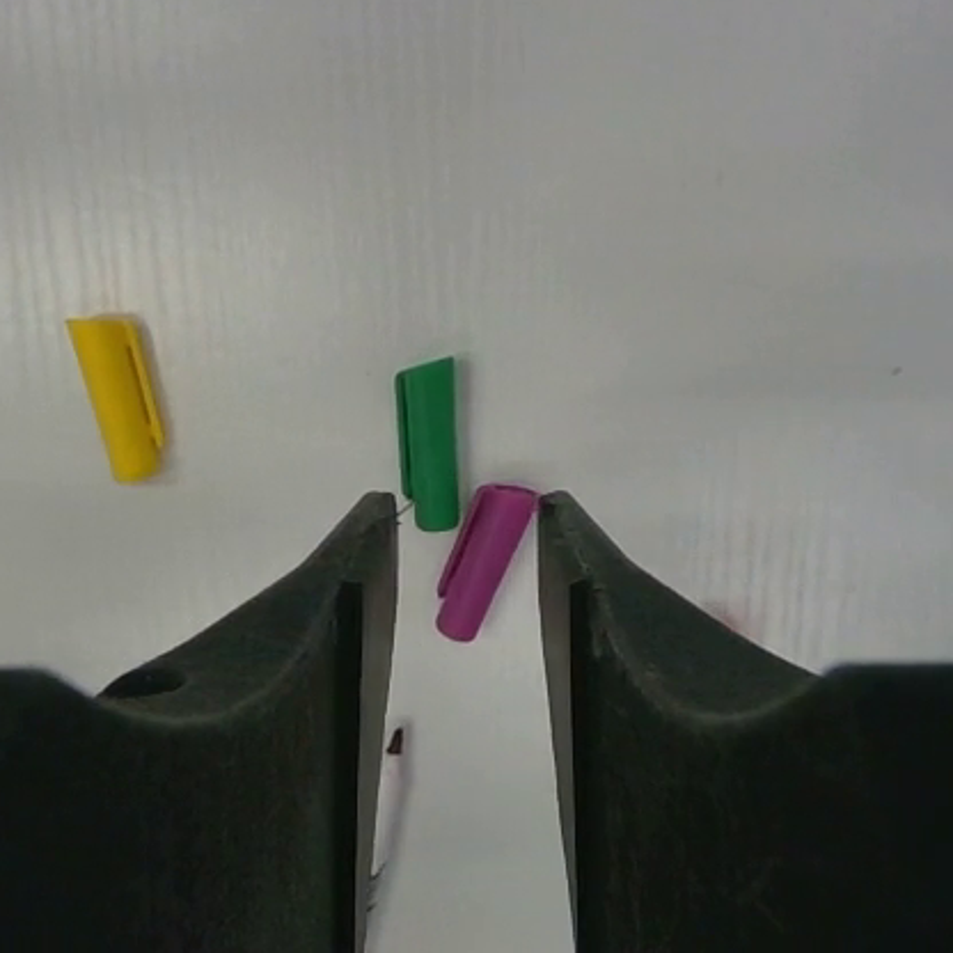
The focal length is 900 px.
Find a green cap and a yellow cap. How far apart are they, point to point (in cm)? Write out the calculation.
Green cap: at (429, 443), depth ≈ 21.2 cm
Yellow cap: at (117, 397), depth ≈ 21.6 cm
Gap across the image ≈ 7.6 cm
Depth gap = 21.6 − 21.2 = 0.4 cm
Straight-line distance = √(gap across the image² + depth gap²) = √(7.6² + 0.4²) = 7.6 cm
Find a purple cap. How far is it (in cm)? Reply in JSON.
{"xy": [482, 560], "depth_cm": 21.8}
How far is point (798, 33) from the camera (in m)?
0.196
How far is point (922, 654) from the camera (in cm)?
22.3
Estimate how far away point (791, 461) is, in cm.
21.5
